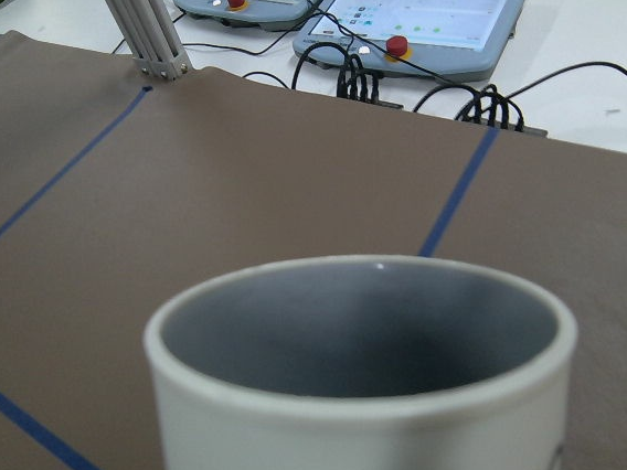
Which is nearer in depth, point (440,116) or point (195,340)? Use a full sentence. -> Comparing how far point (440,116) and point (195,340) are from the camera, the nearer is point (195,340).
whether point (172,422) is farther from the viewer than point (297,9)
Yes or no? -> no
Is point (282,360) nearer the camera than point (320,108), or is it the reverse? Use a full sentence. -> For point (282,360) versus point (320,108), closer to the camera is point (282,360).
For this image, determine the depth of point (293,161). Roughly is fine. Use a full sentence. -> Seen from the camera, point (293,161) lies at a depth of 0.49 m.
